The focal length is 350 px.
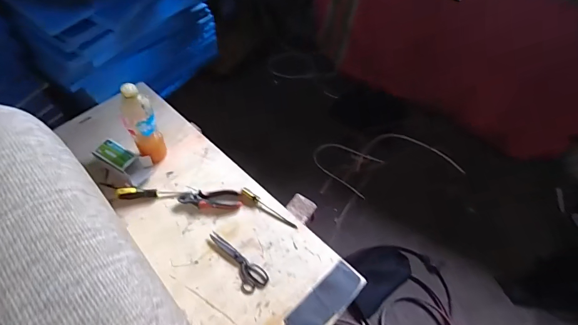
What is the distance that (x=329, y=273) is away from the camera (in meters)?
0.884

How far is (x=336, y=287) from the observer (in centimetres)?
87.1

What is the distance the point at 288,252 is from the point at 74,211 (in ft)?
1.833

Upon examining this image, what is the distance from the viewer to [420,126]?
5.786ft

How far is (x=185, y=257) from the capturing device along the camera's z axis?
2.903 feet

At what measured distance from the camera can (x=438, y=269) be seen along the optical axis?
136.0 cm

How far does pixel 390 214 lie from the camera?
5.095 ft

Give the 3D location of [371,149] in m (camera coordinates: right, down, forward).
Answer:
(0.401, -0.066, 1.696)

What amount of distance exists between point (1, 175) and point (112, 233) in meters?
0.154

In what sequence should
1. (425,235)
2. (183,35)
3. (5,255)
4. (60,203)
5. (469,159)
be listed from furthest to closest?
(469,159) → (425,235) → (183,35) → (60,203) → (5,255)

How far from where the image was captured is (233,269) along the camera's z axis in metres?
0.873

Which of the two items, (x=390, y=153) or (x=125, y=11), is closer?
(x=125, y=11)

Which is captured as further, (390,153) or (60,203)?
(390,153)

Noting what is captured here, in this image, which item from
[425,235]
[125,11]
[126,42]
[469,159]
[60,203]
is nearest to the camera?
[60,203]

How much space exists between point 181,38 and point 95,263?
1015 mm

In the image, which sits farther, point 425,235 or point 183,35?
point 425,235

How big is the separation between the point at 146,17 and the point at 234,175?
21.81 inches

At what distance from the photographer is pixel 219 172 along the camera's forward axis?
40.24 inches

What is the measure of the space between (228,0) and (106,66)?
999mm

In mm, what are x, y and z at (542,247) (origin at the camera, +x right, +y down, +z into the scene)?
(1134, 380, 1561)

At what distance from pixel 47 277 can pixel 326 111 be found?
155.2 cm

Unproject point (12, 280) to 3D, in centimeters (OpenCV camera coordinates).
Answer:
(-30.5, 13.1, 38.4)

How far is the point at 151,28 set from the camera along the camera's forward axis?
3.640ft
